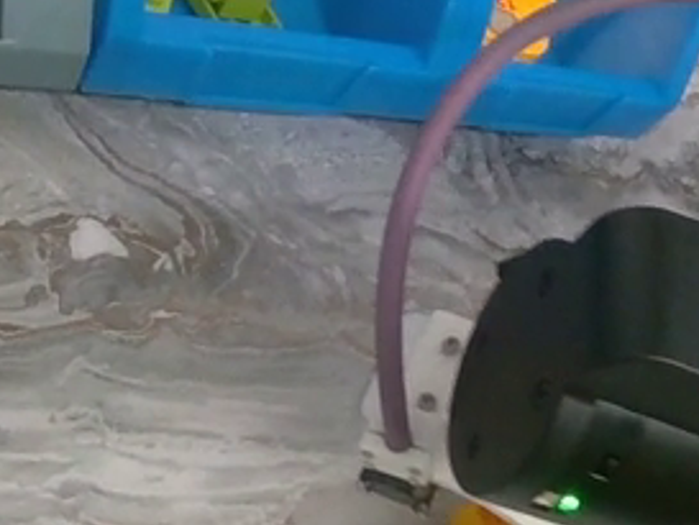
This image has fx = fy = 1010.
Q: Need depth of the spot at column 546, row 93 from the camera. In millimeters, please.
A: It's about 481 mm away.
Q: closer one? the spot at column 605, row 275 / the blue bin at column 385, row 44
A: The spot at column 605, row 275, it seems.
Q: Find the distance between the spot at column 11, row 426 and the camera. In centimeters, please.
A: Depth: 33.0 cm.
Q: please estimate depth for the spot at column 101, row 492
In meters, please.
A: Estimated at 0.334 m.
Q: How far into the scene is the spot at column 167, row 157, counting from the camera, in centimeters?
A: Roughly 41.8 cm from the viewpoint.
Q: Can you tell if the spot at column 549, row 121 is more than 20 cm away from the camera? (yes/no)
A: yes
